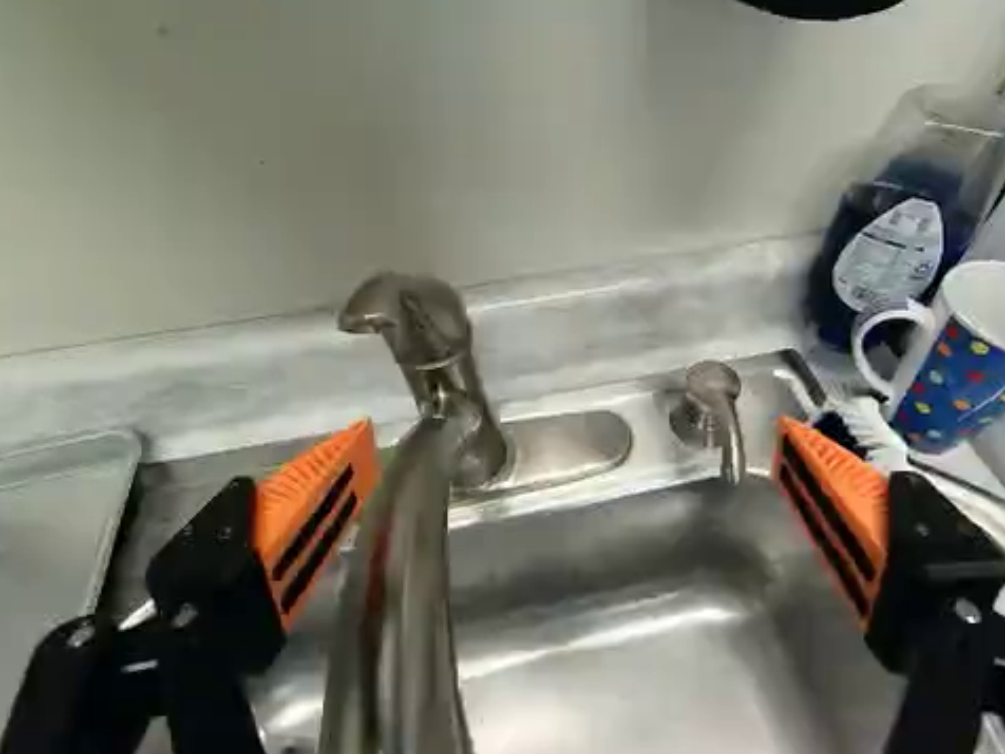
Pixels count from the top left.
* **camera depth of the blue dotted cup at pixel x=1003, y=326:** 12.7 inches
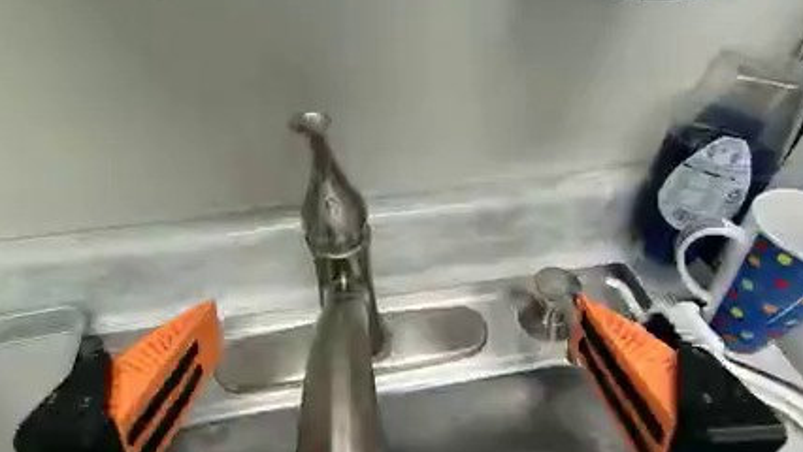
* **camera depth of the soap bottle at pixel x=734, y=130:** 14.4 inches
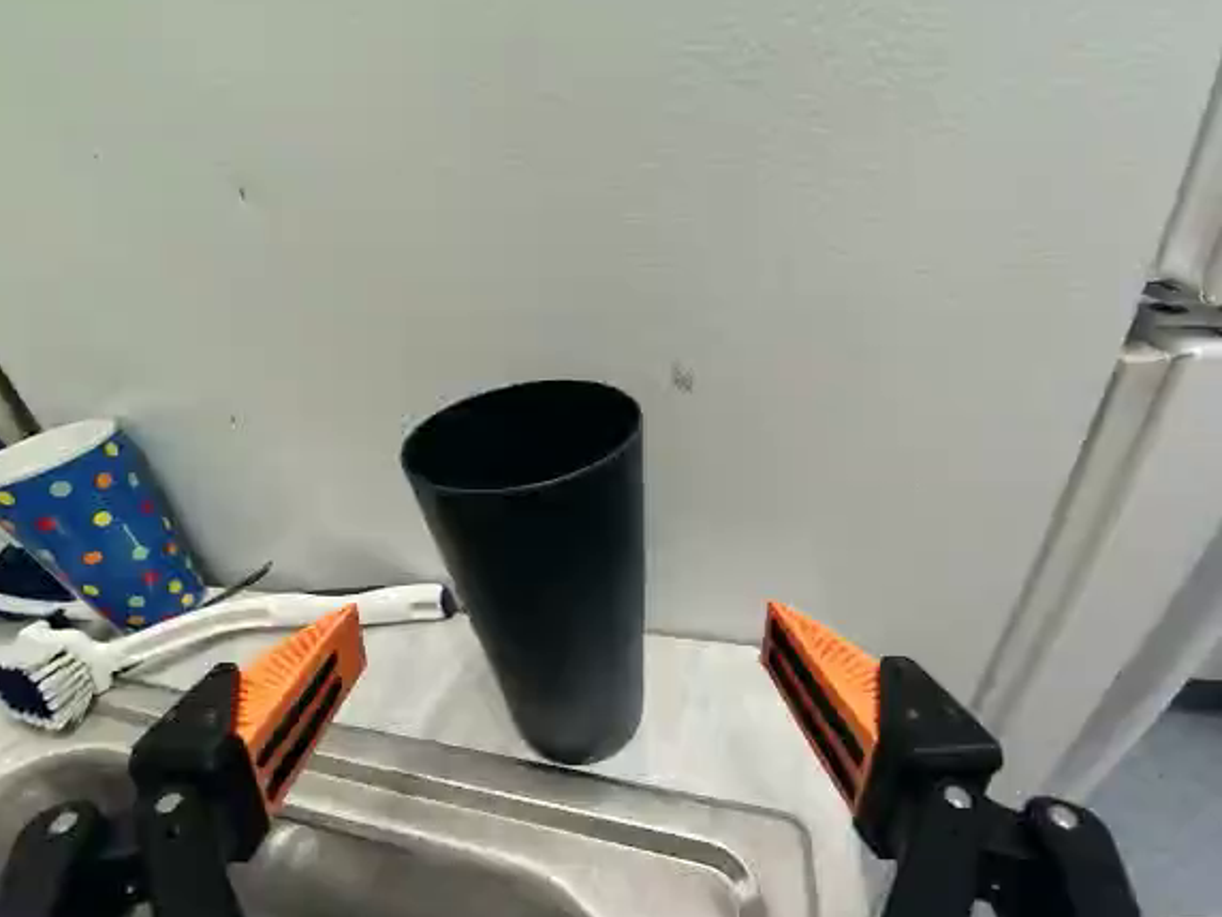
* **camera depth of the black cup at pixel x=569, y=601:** 7.2 inches
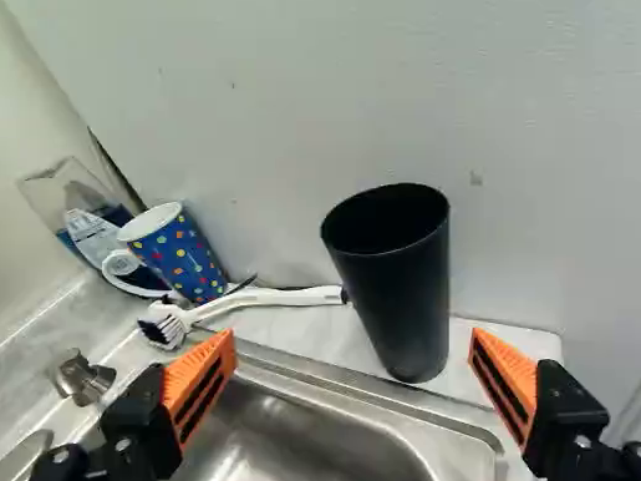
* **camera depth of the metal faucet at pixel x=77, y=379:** 14.2 inches
